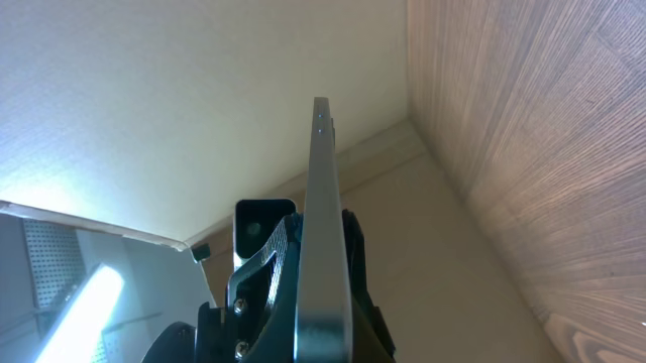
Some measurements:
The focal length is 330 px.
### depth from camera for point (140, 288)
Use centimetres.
238.5 centimetres.

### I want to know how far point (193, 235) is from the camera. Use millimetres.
964 millimetres.

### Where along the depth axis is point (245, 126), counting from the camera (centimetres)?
63.1 centimetres.

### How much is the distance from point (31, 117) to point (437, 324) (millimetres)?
834 millimetres.

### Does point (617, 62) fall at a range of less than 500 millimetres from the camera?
Yes.

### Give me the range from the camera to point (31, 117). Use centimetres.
41.4 centimetres.

